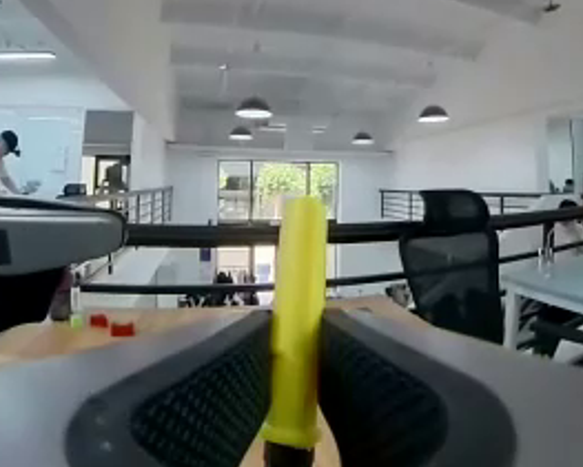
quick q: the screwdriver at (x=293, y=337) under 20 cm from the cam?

Yes

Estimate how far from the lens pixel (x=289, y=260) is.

12.8 cm.

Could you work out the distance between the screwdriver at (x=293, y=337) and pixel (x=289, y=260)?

Somewhere around 2.8 cm.

